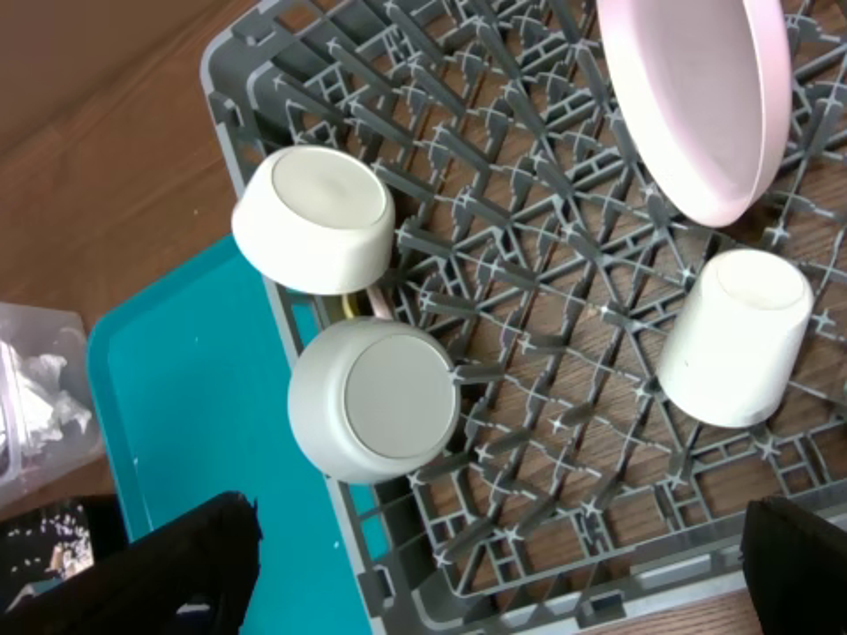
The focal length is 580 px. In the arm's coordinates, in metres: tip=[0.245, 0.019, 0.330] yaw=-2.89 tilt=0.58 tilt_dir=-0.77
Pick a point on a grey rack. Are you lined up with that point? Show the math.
Grey rack: at (562, 530)
Spot straight below the gripper: (650, 390)
Gap right in the picture: about -0.061 m
Gap up in the picture: about -0.102 m
Picture right, in the arm's axes = (cos(yaw), sin(yaw)) = (cos(-2.89), sin(-2.89)) = (-0.969, -0.249)
Picture up, in the arm's axes = (-sin(yaw), cos(yaw)) = (0.249, -0.969)
Move = gap right * picture right + gap up * picture up = -0.061 * (-0.969, -0.249) + (-0.102) * (0.249, -0.969) = (0.034, 0.114) m
Goal = tip + move = (0.245, 0.019) + (0.034, 0.114) = (0.279, 0.133) m
Distance to move = sqrt(0.034^2 + 0.114^2) = 0.119 m
Lined up (within 0.02 m)? 0.119 >= 0.02, so no
